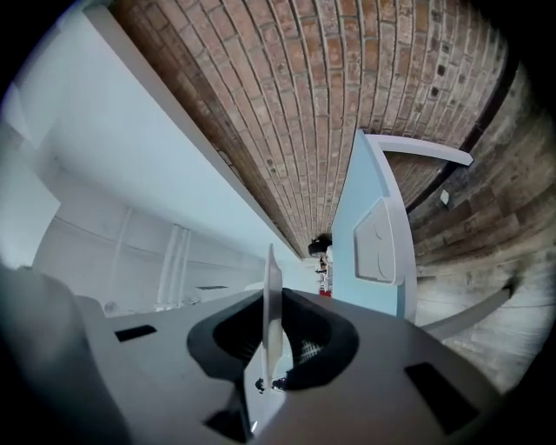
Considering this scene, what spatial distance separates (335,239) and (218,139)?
1215 mm

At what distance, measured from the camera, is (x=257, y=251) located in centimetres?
317.2

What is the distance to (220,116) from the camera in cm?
45.2

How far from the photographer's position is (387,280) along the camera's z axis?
0.851ft

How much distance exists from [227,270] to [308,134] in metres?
3.40

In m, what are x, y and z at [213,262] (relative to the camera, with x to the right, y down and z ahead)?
(-1.413, 0.835, 2.686)

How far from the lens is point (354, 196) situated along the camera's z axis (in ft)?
2.00

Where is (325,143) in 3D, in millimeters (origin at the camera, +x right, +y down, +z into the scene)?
(230, -390, 551)

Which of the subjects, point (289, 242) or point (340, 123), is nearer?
point (340, 123)

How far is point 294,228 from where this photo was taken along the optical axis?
1.73 metres

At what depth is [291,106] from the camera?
40.9 cm

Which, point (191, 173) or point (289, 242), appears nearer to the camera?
point (191, 173)

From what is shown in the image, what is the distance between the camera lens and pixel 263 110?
43.5 centimetres

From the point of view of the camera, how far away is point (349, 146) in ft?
1.76

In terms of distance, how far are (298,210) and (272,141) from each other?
0.77 metres

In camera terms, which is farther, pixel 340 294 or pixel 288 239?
pixel 288 239

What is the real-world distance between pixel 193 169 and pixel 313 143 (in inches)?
24.53

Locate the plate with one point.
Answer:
(270, 279)
